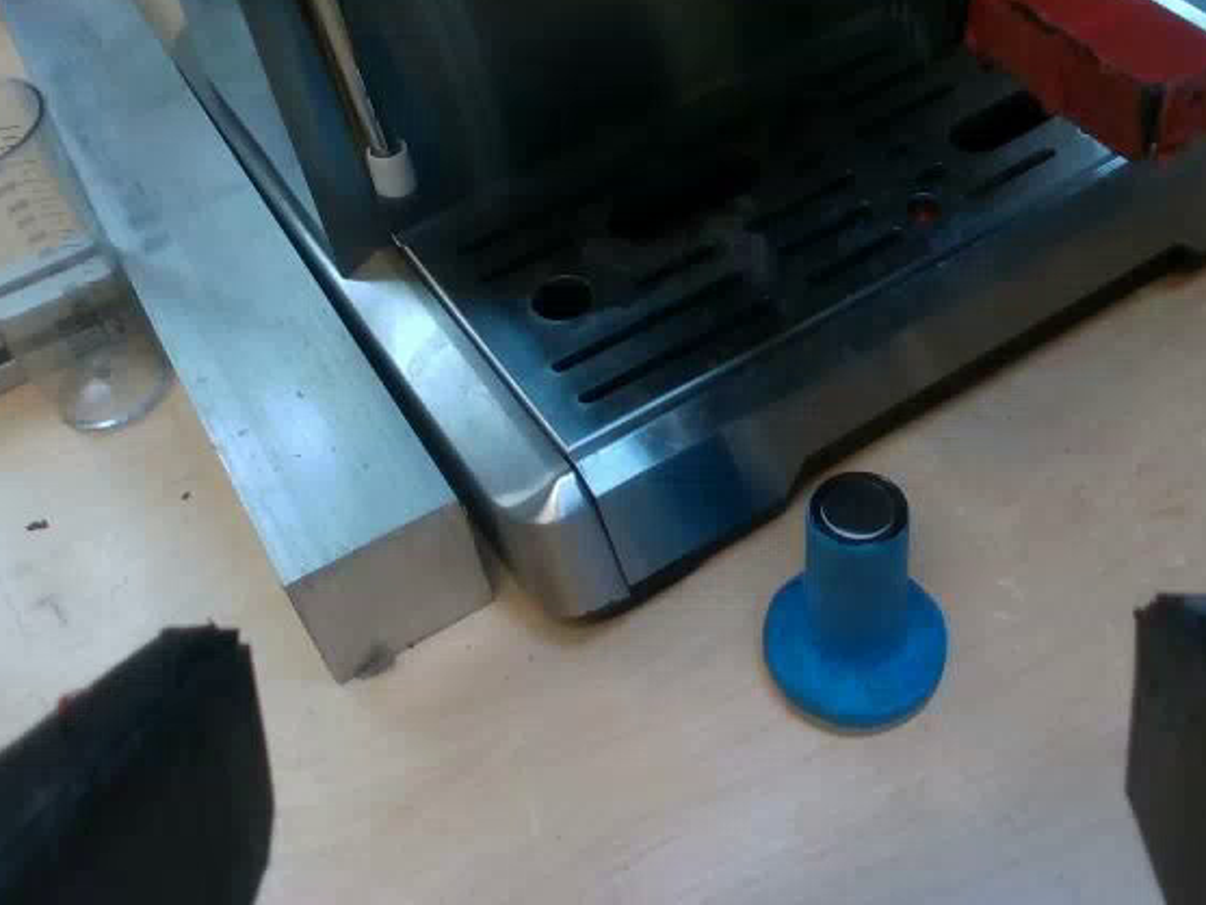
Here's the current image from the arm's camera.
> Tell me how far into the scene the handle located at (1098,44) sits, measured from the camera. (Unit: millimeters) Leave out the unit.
224
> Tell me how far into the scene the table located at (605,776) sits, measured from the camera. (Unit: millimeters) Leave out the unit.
356
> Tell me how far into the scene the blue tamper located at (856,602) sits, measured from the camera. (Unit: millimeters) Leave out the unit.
330
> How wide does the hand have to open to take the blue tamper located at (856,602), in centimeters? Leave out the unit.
4.6
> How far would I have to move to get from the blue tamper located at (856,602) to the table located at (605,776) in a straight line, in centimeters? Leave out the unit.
8.6
